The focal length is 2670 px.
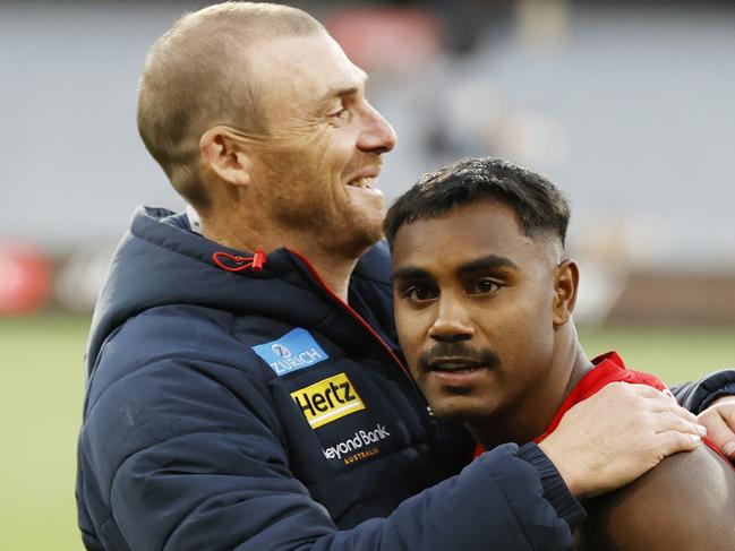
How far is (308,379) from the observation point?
21.1 feet

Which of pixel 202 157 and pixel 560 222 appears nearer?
pixel 560 222

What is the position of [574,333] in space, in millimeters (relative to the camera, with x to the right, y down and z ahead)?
(473, 132, 6082)

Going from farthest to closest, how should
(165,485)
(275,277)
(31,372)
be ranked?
(31,372) → (275,277) → (165,485)

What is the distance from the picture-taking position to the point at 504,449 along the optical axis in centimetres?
536

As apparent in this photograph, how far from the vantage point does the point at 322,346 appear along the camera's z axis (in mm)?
6711

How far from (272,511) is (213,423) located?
34 cm

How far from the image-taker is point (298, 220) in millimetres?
7113

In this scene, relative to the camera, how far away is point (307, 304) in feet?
22.0

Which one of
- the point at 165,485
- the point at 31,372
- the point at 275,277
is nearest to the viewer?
the point at 165,485

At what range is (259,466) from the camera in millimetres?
5648

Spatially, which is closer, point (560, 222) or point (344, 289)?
point (560, 222)

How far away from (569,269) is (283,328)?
0.98 meters

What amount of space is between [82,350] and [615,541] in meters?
27.2

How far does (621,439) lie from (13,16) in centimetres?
4751

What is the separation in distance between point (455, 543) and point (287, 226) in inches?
82.1

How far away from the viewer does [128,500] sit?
18.5 feet

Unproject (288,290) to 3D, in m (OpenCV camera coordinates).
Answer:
(-0.20, 0.04, 6.67)

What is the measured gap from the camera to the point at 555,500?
5.23m

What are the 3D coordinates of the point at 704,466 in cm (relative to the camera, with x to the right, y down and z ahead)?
(67, 38, 528)

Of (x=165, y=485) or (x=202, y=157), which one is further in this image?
(x=202, y=157)

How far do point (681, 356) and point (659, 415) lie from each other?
2502cm

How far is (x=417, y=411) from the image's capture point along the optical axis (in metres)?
6.79
